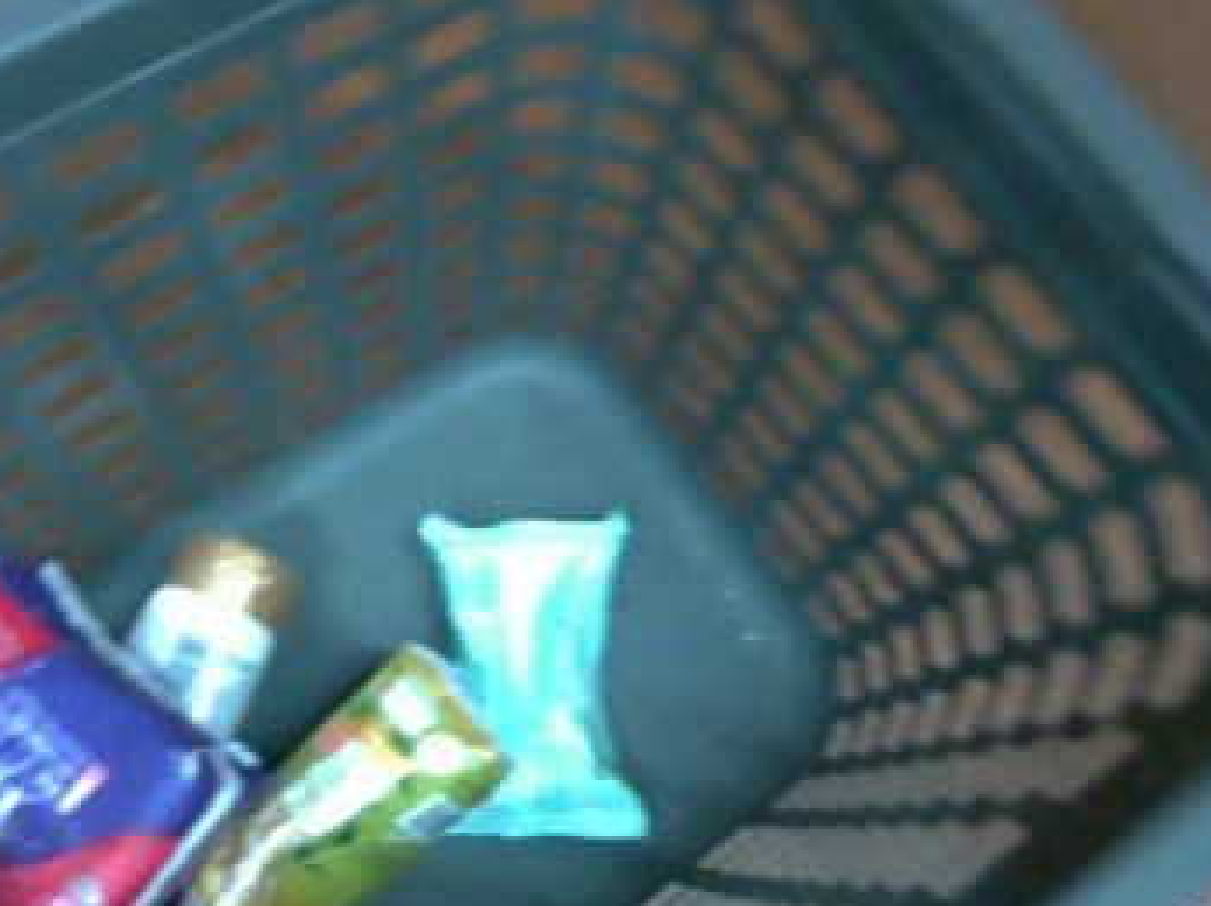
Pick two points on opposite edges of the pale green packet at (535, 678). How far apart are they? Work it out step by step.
Real span ≈ 12.1 cm
Endpoints: (524, 523), (546, 833)
Span in the image = √((546 − 524)² + (833 − 523)²) = 311 px
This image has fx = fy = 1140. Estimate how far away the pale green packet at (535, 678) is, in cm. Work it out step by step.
Depth = focal length × real span / span in the image = 1140 × 12.1 / 311 = 44.4 cm
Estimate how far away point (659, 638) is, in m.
0.475
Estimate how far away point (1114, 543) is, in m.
0.300
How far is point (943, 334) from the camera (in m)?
0.320
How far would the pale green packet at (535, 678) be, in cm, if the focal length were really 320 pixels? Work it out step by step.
Depth = focal length × real span / span in the image = 320 × 12.1 / 311 = 12.5 cm
